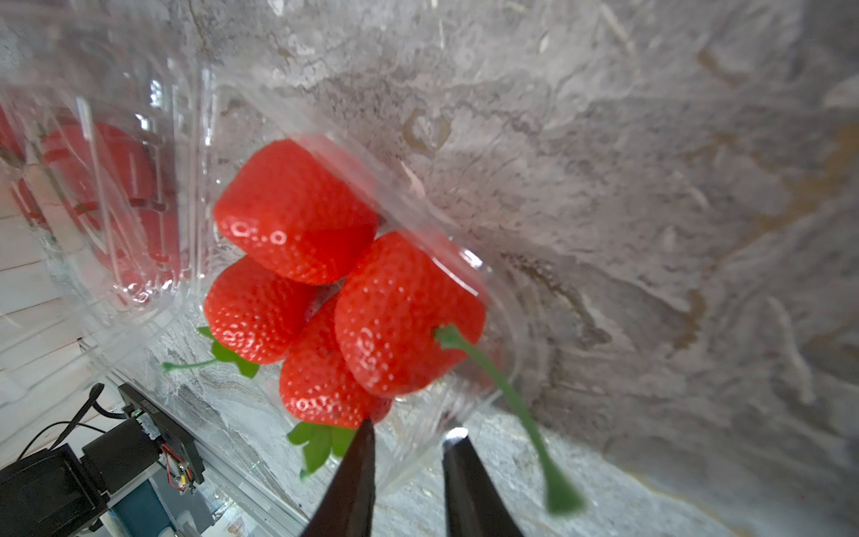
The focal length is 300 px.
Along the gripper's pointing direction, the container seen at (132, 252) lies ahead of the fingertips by 2.7 inches.
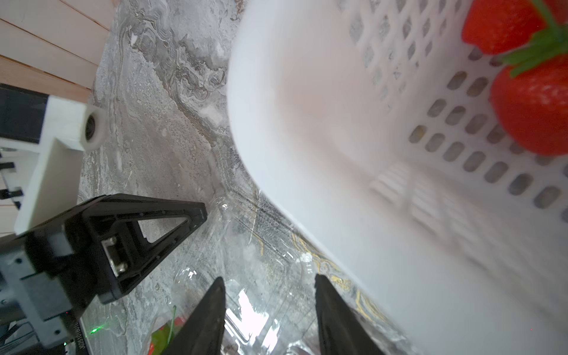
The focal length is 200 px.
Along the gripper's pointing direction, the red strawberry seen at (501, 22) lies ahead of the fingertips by 2.0 inches.
